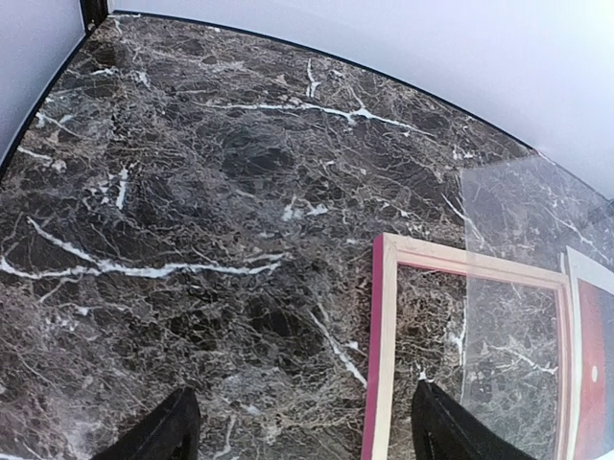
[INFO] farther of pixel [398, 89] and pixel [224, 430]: pixel [398, 89]
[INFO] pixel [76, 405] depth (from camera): 18 cm
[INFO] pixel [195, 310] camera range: 24 cm
